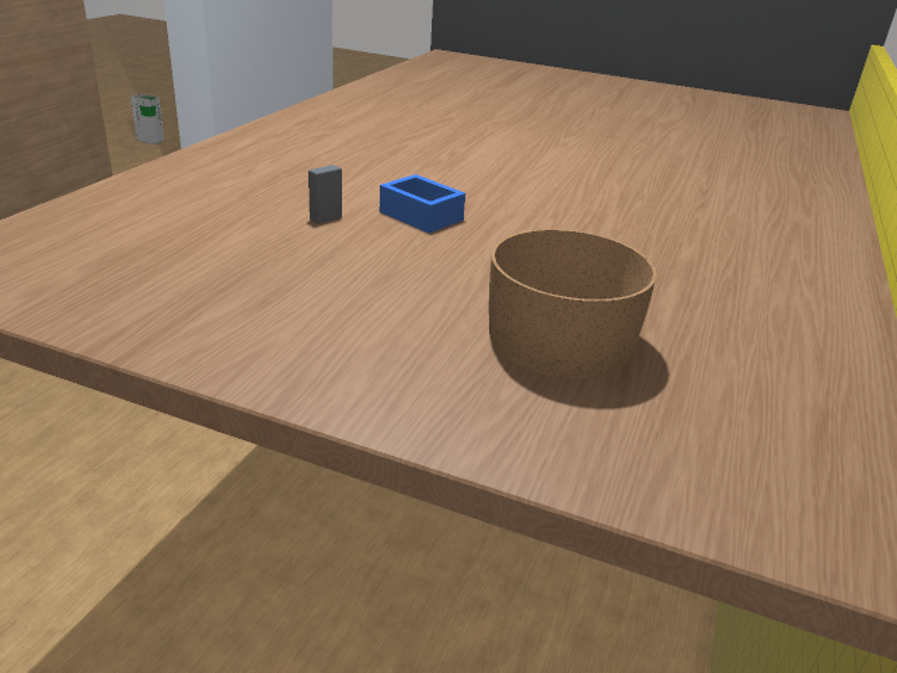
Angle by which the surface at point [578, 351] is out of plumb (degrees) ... 5
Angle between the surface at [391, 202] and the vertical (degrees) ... 0
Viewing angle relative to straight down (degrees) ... 59
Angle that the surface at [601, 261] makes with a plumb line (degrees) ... 2
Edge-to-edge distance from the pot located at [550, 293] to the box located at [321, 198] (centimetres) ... 24.7
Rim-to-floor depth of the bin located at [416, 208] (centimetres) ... 2.4
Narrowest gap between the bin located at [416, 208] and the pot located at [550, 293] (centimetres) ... 16.9
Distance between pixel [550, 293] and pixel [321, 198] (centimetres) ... 34.0
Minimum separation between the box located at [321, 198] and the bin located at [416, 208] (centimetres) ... 4.5
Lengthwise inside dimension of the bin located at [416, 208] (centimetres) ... 6.1
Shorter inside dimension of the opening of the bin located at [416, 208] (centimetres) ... 4.1
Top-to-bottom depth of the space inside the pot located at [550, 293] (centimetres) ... 6.7
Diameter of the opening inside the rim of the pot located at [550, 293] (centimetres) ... 12.4
